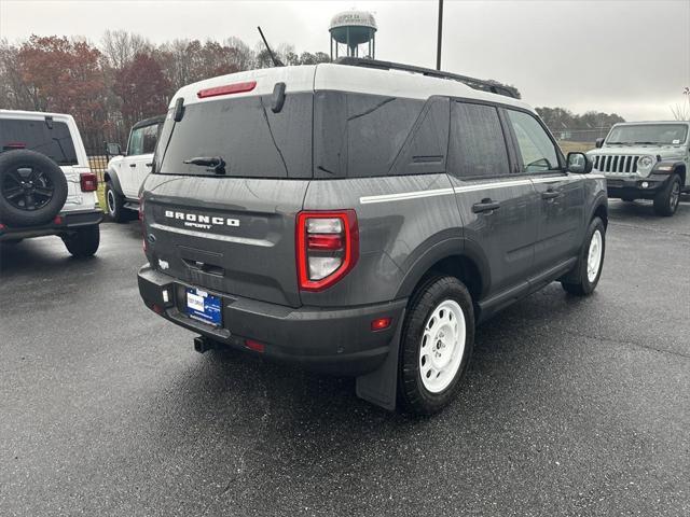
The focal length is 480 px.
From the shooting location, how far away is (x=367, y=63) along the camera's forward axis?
8.67 ft

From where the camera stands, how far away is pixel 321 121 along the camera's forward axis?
88.0 inches

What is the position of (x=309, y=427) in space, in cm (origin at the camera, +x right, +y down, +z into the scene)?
(-20, 97, 274)

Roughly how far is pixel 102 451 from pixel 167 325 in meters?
1.87

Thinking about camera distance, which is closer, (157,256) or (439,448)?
(439,448)

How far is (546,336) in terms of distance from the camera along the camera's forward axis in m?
4.04

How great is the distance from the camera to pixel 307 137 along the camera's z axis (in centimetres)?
226

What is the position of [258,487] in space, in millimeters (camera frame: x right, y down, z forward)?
(-410, 1083, 2246)

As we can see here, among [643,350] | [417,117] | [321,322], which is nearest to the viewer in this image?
[321,322]

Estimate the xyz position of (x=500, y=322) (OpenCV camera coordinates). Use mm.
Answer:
(1439, 592, 4387)

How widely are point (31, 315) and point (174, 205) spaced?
2.93 meters

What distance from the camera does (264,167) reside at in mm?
2404

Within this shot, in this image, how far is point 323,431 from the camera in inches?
106

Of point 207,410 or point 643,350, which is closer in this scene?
point 207,410

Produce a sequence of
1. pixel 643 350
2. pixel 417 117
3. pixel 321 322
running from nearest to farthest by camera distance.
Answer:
pixel 321 322 < pixel 417 117 < pixel 643 350

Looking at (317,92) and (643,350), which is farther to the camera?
(643,350)

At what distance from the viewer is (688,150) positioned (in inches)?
421

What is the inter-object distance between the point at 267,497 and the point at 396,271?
3.99ft

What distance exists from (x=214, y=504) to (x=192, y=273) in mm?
1243

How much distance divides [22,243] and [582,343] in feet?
29.1

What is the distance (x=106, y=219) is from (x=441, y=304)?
404 inches

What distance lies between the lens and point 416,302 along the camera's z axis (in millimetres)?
2633

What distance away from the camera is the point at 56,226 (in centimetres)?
599
